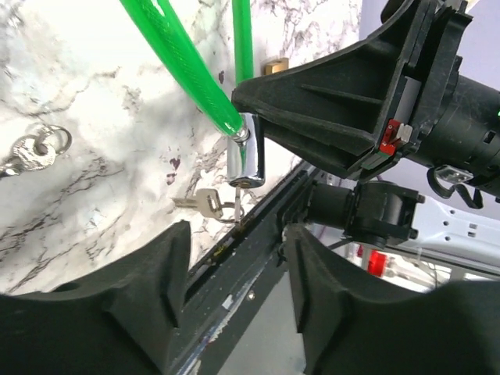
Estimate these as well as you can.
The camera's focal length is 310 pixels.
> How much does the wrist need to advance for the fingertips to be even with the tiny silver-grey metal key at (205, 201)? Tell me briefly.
5.9 cm.
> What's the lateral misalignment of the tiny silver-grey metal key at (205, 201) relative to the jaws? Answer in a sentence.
It comes to 2.8 cm left.
